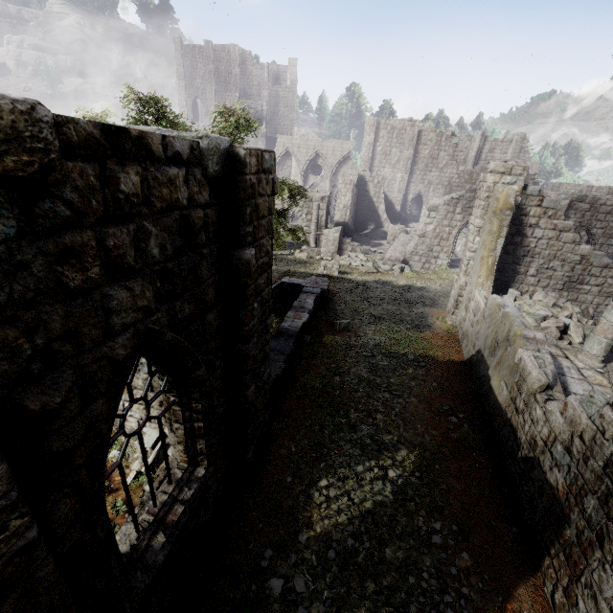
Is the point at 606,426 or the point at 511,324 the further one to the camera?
the point at 511,324

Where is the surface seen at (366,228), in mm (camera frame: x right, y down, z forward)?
(6512, -8492, 33344)

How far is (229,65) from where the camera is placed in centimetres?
5212

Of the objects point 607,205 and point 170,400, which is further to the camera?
point 607,205

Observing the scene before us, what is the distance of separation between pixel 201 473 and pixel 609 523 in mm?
6079

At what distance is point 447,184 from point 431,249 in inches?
810

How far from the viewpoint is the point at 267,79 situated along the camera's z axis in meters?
53.1

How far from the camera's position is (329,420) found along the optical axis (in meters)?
8.52

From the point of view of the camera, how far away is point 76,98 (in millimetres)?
78250

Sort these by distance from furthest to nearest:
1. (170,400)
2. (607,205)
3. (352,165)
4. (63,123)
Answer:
(352,165)
(607,205)
(170,400)
(63,123)

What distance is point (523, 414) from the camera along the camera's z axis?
7.02m

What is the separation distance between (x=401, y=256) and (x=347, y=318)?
427 inches

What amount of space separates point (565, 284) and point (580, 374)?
6.36 meters

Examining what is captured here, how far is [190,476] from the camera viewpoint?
5035 mm

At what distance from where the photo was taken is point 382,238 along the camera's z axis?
3136cm

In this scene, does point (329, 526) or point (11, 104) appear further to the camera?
point (329, 526)

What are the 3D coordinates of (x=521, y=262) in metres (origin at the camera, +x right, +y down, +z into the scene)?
(9.54, -1.93, 13.59)

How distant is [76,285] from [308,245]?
23526 mm

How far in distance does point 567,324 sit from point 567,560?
867 centimetres

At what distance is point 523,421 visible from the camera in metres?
6.95

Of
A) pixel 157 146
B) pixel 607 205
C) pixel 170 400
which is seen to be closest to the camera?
pixel 157 146

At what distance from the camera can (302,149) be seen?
4031 centimetres

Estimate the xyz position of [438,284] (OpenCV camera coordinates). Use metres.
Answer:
(9.01, -1.47, 20.97)
